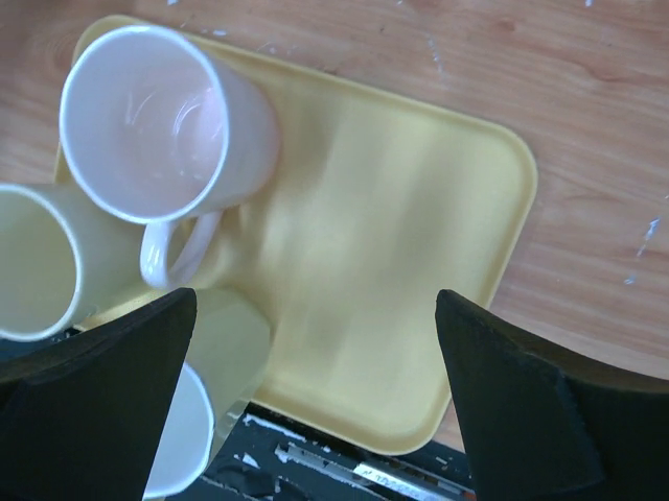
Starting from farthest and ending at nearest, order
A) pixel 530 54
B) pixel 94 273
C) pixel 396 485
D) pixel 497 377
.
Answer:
pixel 396 485, pixel 530 54, pixel 94 273, pixel 497 377

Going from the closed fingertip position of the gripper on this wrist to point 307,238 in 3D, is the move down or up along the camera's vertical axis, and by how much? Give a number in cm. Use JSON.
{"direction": "up", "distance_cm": 2.6}

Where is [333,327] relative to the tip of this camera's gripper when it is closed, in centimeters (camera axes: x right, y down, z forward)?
(0.8, 3.4, 12.7)

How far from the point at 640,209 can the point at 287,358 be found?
0.24m

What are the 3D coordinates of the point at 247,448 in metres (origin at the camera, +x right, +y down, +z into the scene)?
(-0.064, 0.151, 0.304)

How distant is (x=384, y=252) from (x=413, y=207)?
0.03 metres

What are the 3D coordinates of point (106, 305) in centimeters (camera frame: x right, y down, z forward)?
(-12.9, 3.3, 23.2)

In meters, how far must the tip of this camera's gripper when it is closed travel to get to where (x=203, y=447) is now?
0.09

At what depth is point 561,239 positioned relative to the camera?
242 mm

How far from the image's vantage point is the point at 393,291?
0.26 m

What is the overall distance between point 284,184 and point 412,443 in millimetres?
191

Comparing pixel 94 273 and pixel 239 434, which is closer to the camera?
pixel 94 273

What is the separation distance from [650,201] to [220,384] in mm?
255

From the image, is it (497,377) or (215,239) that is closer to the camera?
(497,377)

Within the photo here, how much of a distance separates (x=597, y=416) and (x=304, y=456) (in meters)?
0.28

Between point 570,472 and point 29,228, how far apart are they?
0.29m

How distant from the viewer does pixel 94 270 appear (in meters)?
0.21

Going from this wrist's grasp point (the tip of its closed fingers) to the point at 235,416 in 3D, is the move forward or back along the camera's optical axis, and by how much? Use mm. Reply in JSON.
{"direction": "forward", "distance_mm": 61}

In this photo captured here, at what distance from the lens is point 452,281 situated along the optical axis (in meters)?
0.26

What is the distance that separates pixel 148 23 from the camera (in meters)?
0.27

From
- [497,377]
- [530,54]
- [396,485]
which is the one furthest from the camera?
[396,485]

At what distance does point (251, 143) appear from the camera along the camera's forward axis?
0.20 meters

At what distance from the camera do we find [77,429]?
8.1cm

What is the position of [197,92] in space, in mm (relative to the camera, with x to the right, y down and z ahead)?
(-84, -97, 252)

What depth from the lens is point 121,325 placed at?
10.5 centimetres

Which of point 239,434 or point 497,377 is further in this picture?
point 239,434

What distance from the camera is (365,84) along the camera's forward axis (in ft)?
0.82
